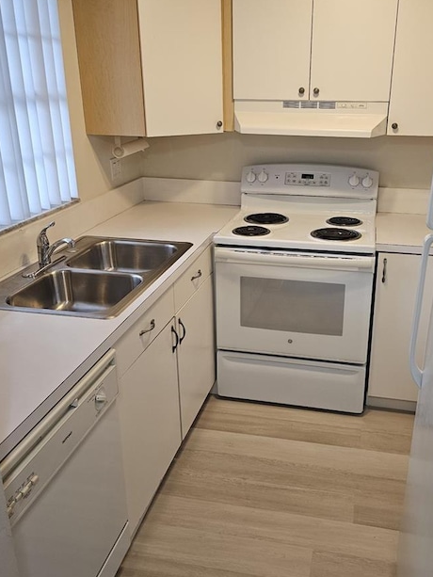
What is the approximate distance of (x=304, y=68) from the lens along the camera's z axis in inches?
104

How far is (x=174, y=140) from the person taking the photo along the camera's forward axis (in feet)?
10.6

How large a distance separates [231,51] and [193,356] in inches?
59.5

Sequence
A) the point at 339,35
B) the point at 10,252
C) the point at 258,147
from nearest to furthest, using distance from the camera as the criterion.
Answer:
1. the point at 10,252
2. the point at 339,35
3. the point at 258,147

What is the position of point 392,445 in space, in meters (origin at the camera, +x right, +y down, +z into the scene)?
(0.82, 0.73, 2.58)

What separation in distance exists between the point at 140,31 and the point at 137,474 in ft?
6.06

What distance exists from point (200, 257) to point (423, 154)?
1.34m

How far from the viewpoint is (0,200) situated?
6.92 ft

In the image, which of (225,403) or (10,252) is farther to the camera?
(225,403)

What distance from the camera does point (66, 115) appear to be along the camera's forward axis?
8.28 feet

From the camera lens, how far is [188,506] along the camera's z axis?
89.1 inches

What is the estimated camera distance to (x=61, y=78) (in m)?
2.46

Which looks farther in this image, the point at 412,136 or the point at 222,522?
the point at 412,136

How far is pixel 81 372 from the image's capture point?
59.3 inches

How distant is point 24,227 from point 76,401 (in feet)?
3.25

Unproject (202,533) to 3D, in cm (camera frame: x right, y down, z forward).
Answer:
(-5, 93, 214)

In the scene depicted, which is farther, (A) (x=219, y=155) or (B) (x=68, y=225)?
(A) (x=219, y=155)

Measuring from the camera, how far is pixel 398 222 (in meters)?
2.82

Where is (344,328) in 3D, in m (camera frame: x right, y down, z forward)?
(0.61, 0.19, 2.63)

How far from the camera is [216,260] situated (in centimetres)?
268

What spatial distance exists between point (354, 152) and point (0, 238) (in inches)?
73.6

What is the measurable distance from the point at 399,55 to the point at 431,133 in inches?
15.3

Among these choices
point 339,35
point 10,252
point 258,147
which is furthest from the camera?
point 258,147
